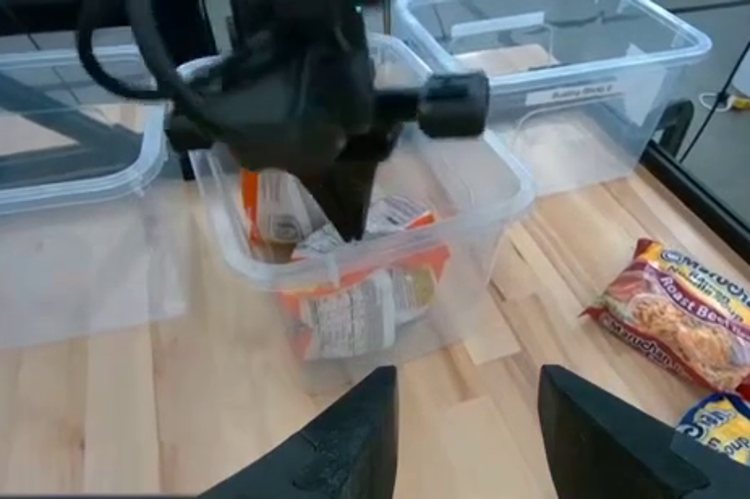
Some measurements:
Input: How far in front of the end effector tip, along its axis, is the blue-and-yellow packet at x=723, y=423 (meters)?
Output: 0.197 m in the pointing direction.
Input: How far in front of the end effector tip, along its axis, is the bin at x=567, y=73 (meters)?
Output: 0.360 m in the pointing direction.
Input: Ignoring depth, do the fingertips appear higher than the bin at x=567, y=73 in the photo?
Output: No.
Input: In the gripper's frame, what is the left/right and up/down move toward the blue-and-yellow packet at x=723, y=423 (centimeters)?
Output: Go 18.6 cm right and 14.5 cm down.
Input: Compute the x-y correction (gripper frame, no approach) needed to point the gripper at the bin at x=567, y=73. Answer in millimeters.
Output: Move 103 mm right and 74 mm up.
